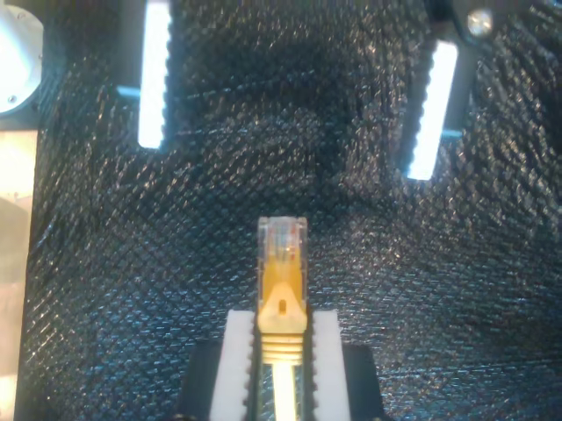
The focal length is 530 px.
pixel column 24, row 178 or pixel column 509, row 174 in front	Pixel column 509, row 174.
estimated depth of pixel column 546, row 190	18.1 inches.
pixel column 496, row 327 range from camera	17.3 inches.
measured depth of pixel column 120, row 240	18.1 inches.
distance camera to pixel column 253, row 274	17.7 inches.
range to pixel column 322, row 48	18.8 inches.
